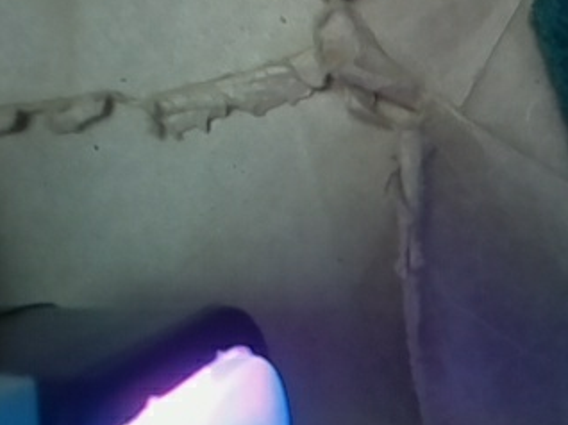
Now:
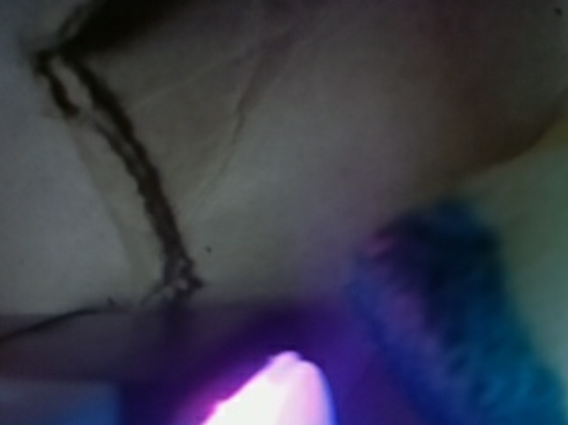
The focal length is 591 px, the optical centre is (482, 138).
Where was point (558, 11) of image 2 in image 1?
out of view
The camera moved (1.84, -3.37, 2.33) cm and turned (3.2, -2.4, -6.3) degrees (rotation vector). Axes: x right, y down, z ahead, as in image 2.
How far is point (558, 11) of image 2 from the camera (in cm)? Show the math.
Match in image 1: out of view, so can't triangulate
Depth ≈ 7.2 cm
